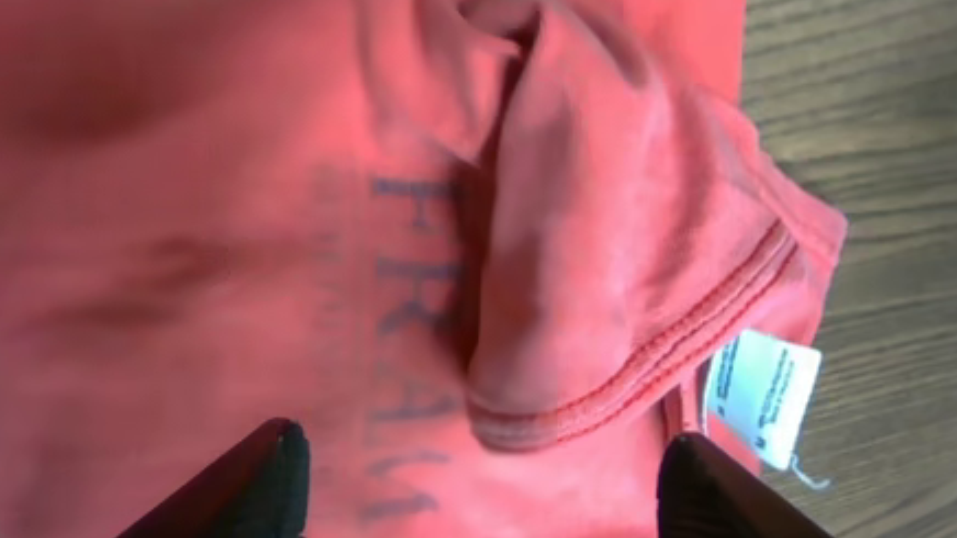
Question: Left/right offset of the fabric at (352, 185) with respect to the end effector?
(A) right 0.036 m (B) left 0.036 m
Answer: (B) left 0.036 m

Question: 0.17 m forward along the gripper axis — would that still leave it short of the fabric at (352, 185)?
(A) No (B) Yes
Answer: (A) No

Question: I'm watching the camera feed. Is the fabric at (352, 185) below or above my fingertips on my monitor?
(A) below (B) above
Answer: (B) above

